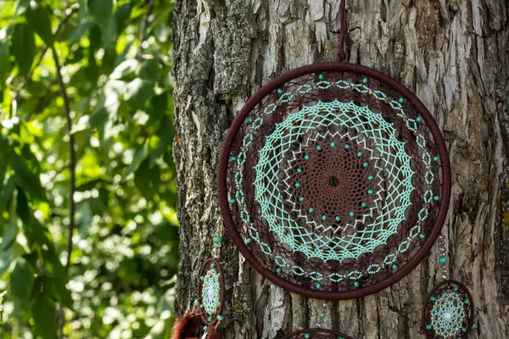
> please estimate depth for the green leaf @ [24, 47]
Round it.
Around 1.7 meters
> I'd like to know the distance between the spot at pixel [327, 169] and the green leaf @ [24, 47]. Round it.
Around 0.7 meters
> What's the range from the camera to the crocheted web @ [334, 181]? Round it.
Around 1.2 meters
